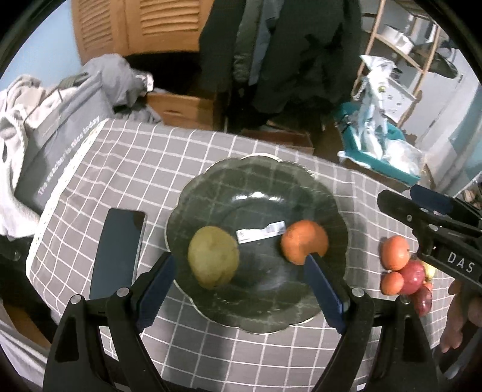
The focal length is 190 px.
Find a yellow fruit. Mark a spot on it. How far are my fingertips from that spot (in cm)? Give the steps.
Where the fingertips would meet: pixel (239, 251), depth ≈ 13.1 cm
Yellow fruit: pixel (213, 257), depth ≈ 19.5 cm
Forward = object depth - fingertip depth = 19.5 - 13.1 = 6.4 cm
Right of the fingertips ≈ -2.8 cm
Down from the fingertips ≈ 2.4 cm
Total distance = √(forward² + right² + down²) = √(6.4² + (-2.8)² + 2.4²) = 7.4 cm
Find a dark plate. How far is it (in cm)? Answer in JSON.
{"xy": [255, 181], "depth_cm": 30.5}
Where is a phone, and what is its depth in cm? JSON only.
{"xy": [116, 253], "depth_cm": 22.2}
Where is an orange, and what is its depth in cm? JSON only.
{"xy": [303, 241], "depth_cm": 22.0}
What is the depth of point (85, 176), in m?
0.267
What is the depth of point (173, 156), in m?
0.313
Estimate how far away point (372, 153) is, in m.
0.466
